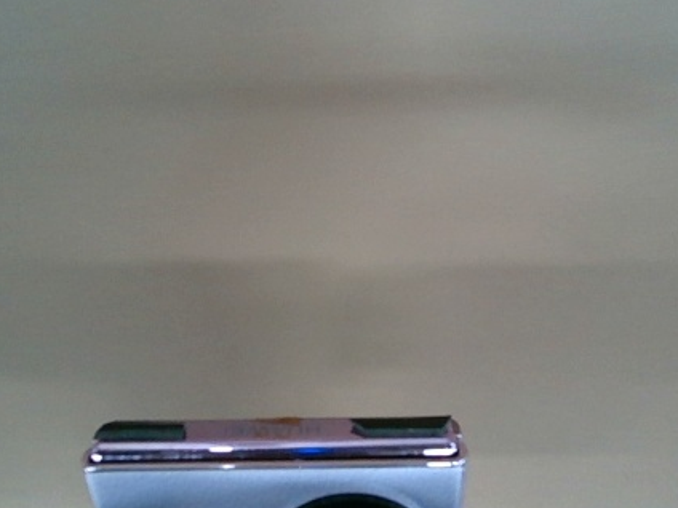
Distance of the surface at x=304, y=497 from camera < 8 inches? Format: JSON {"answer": true}
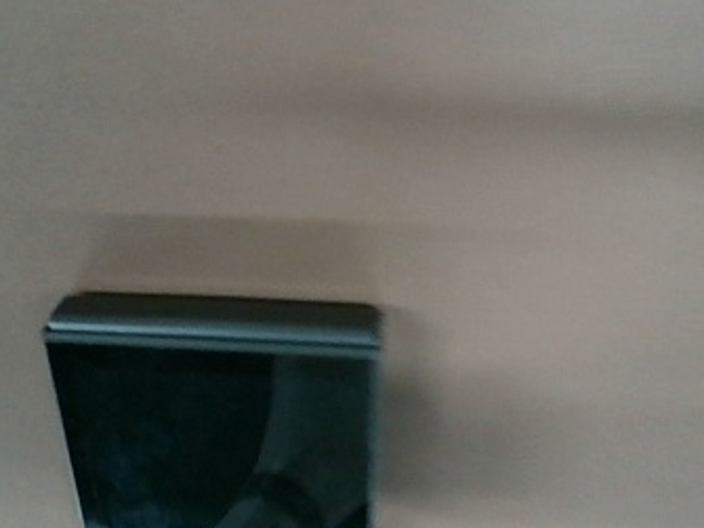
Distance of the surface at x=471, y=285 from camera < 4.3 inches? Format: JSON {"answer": false}
